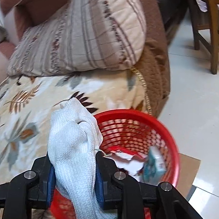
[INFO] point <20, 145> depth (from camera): 31.7 cm
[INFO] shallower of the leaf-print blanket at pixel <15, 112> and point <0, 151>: point <0, 151>
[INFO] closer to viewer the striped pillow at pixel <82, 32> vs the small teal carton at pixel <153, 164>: the small teal carton
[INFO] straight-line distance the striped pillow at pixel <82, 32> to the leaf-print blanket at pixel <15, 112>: 33.0 cm
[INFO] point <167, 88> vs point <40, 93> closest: point <40, 93>
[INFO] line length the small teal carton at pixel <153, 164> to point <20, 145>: 29.6 cm
